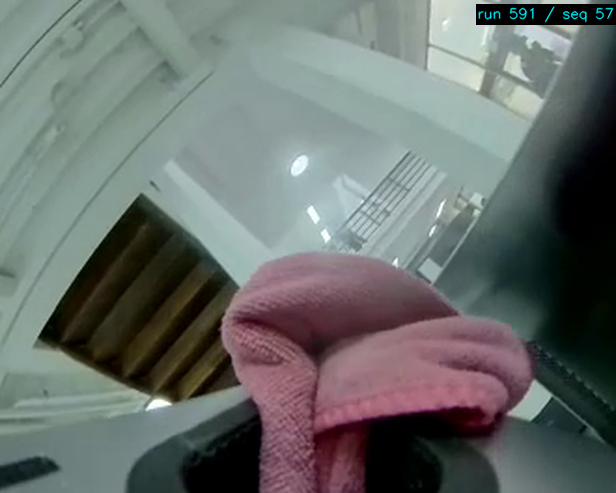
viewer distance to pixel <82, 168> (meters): 1.30
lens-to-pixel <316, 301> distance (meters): 0.09
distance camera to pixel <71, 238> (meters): 1.27
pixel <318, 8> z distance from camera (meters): 1.45
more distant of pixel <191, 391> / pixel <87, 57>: pixel <191, 391>
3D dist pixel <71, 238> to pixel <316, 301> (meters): 1.74
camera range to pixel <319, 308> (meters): 0.09
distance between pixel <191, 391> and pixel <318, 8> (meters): 2.96
